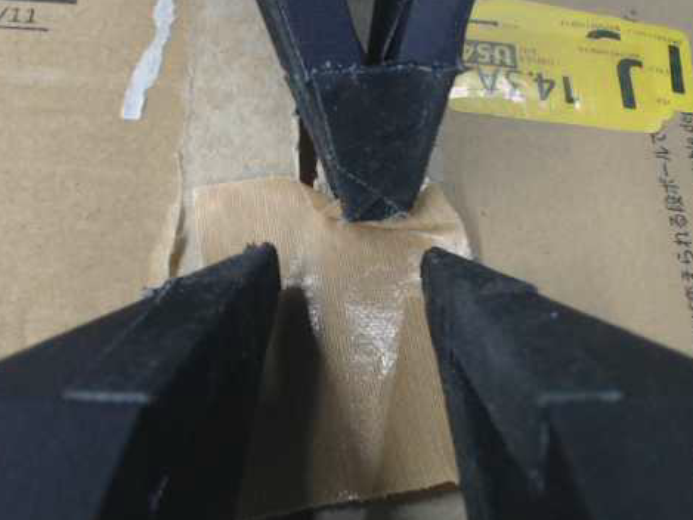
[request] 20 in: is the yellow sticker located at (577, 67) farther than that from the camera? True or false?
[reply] False
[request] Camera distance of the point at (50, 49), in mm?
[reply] 193 mm
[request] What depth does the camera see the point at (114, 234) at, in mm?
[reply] 174 mm
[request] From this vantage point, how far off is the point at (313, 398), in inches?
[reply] 6.3 in
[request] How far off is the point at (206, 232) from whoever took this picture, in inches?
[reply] 6.8 in
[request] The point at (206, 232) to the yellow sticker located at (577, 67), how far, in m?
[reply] 0.089 m
